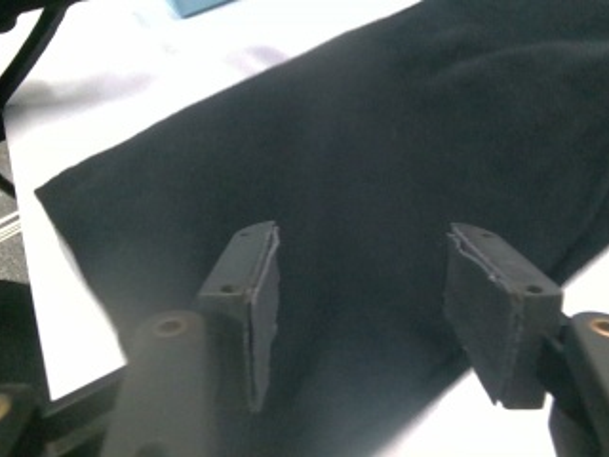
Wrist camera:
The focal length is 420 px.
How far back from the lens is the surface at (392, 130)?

210 mm

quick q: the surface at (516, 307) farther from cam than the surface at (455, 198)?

nope

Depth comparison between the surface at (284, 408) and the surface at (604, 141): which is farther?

the surface at (604, 141)

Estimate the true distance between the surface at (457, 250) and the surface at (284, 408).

86 mm

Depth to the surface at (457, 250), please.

94 mm

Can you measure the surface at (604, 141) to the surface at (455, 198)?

77 mm

